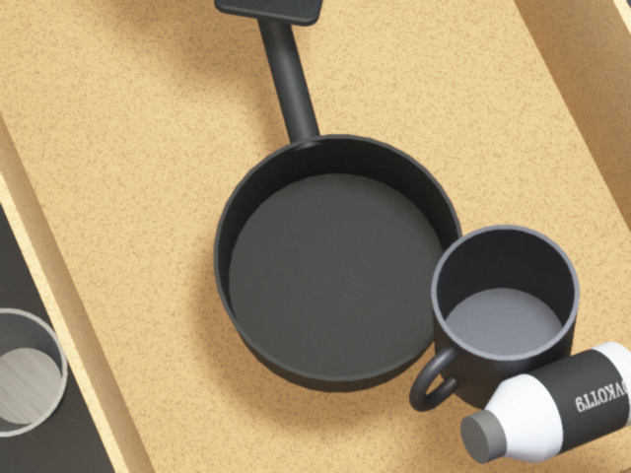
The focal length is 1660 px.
What is the depth value of the bottle @ (554,408) (cm)? No need to be exact.
Answer:
The camera is 98 cm from the bottle @ (554,408).
Is the mug @ (497,313) less than 50 cm out from the lens? Return a boolean.
Answer:
False
At what distance from the camera does the pot @ (330,247) appear (cm)? No need to be exact.
Answer:
It's 121 cm away.
From the camera, how far is the spot at pixel (155,48) (cm)? No need to be exact.
Answer:
Its depth is about 124 cm.
Depth reading at the spot at pixel (351,105) (cm)? No need to be exact.
Answer:
123 cm from the camera.
From this vantage point, how far off is the spot at pixel (566,22) (cm)? No need to be exact.
Answer:
114 cm, roughly.
Find the distance between the spot at pixel (592,129) and the camera. In cm, please. No need to be exact.
Answer:
Around 119 cm.
